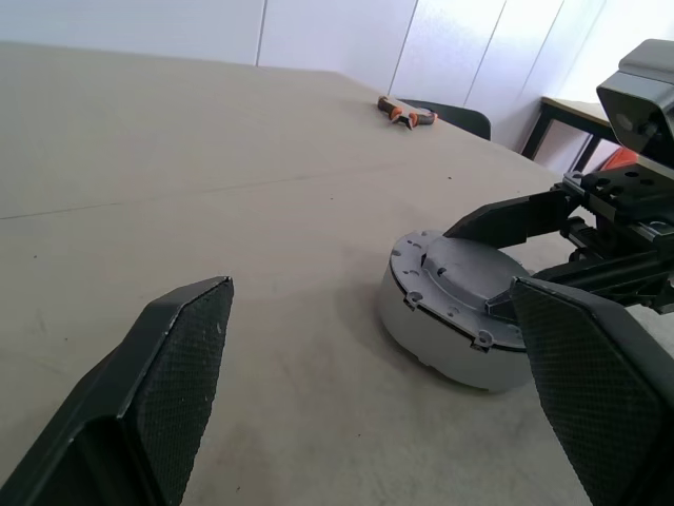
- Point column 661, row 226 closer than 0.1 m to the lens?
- no
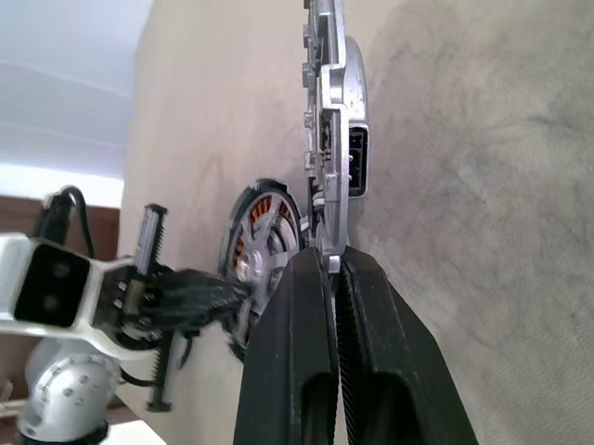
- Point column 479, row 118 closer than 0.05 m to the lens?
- no
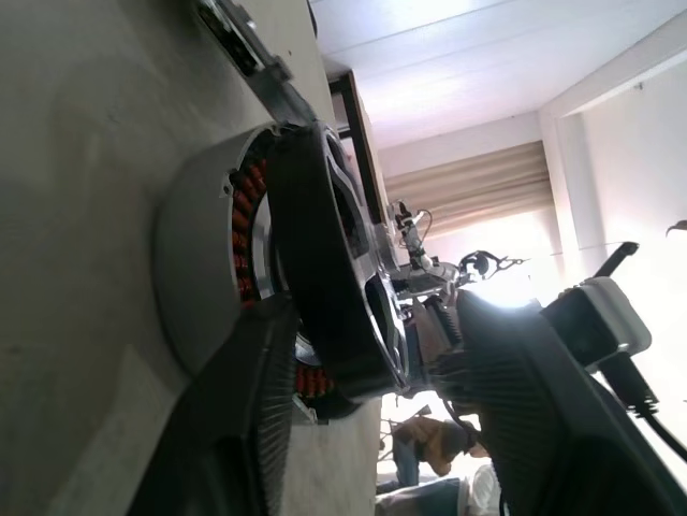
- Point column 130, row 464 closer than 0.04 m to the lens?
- no
